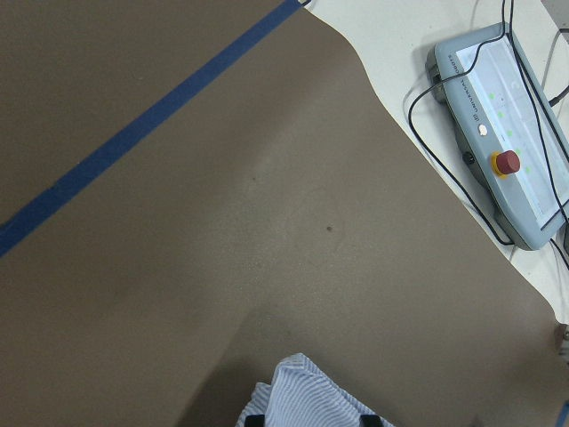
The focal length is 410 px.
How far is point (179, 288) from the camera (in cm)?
20.9
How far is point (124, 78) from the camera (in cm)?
21.7
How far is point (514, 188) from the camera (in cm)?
53.5
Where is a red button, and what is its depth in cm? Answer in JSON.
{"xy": [507, 160], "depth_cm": 50.4}
